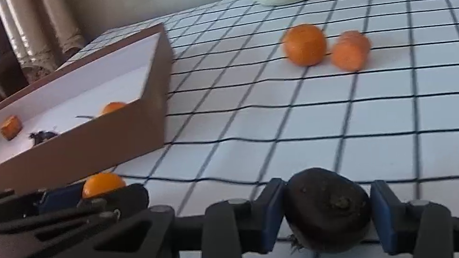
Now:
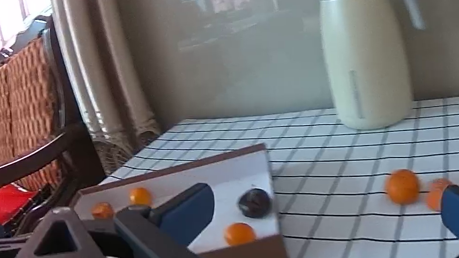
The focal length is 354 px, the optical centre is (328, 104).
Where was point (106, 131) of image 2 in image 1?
[31, 53]
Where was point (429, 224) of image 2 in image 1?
[335, 85]
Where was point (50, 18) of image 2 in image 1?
out of view
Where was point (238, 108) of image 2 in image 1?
[159, 8]
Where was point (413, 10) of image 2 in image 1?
out of view
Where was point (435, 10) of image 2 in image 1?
out of view
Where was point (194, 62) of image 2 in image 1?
out of view
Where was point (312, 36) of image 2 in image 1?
out of view
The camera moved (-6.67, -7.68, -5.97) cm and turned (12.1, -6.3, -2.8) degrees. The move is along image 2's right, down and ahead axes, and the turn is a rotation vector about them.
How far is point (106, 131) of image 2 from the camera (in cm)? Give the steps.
In image 1: (31, 53)
Lens distortion: too large to triangulate
Depth by eye ≈ 74.0 cm
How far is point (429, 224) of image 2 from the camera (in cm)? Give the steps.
In image 1: (335, 85)
Lens distortion: too large to triangulate
Depth by eye ≈ 33.4 cm
